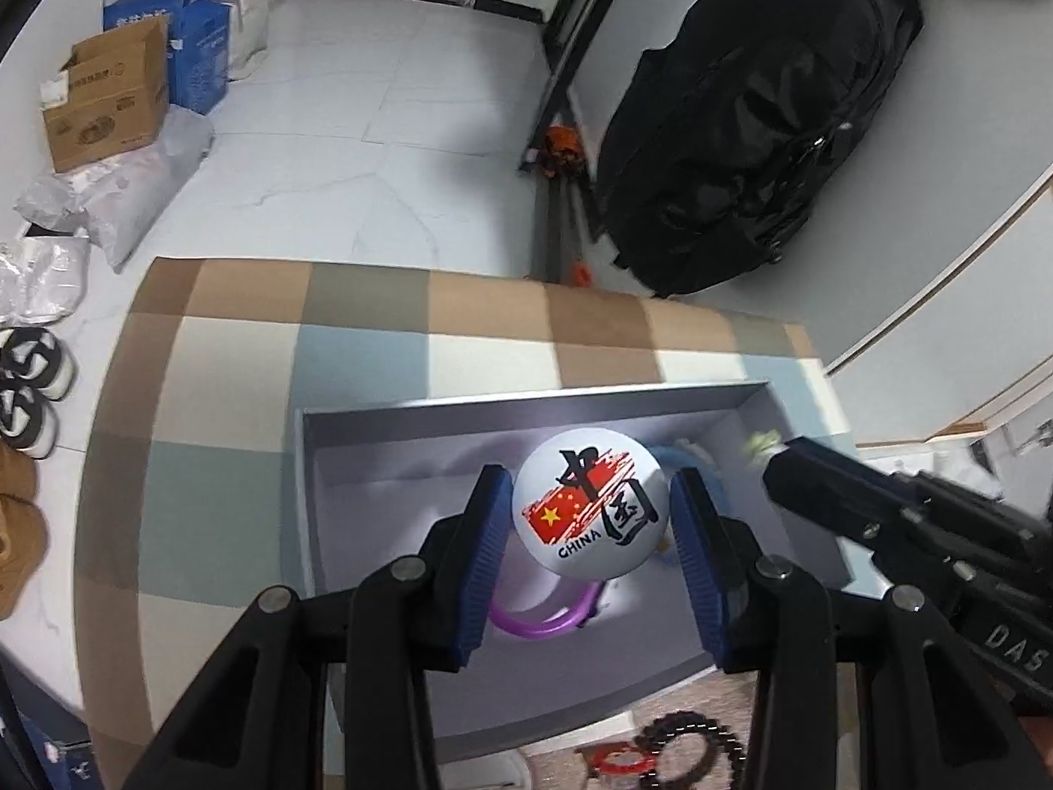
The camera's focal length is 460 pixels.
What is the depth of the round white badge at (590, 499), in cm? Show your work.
True size: about 4.1 cm
Edge pixels: (590, 427), (590, 580)
Size in the image = 580 - 427 = 153 px
Depth = focal length * true size / size in the image = 460 * 4.1 / 153 = 12.3 cm
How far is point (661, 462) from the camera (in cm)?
21.3
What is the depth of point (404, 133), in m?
0.956
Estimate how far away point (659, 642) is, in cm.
17.0
